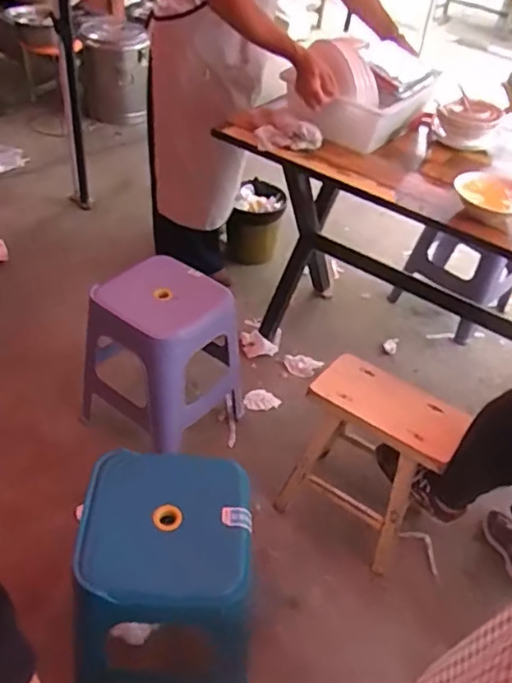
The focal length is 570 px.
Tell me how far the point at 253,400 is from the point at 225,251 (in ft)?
2.55

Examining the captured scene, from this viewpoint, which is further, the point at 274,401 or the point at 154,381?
the point at 274,401

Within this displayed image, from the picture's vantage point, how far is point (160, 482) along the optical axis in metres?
1.02

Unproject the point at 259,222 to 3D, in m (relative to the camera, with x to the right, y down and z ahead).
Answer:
(0.012, -0.470, 2.303)

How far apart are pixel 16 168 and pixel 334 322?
64.71 inches

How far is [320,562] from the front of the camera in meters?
1.42

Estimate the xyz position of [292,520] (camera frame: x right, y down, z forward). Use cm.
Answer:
(9.6, 46.8, 148.2)

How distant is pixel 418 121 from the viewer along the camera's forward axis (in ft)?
5.39

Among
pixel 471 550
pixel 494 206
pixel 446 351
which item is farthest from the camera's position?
pixel 446 351

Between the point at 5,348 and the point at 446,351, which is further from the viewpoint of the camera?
the point at 446,351

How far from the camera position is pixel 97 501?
97.0 centimetres

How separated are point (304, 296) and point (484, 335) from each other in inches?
26.67

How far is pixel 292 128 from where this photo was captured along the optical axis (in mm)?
1464

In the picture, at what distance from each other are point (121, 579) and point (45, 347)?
3.605 feet

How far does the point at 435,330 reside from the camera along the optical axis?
2145mm

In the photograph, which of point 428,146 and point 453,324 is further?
point 453,324

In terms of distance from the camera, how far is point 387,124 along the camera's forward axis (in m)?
1.47

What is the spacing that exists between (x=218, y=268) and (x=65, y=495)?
1.19m

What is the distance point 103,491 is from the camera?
98.7 cm

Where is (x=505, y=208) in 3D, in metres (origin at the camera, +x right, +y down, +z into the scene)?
(0.552, -0.294, 1.304)

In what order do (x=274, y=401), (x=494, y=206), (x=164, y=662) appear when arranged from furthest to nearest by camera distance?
(x=274, y=401) → (x=494, y=206) → (x=164, y=662)

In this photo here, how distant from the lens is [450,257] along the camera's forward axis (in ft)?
7.92

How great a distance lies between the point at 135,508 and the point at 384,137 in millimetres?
1116
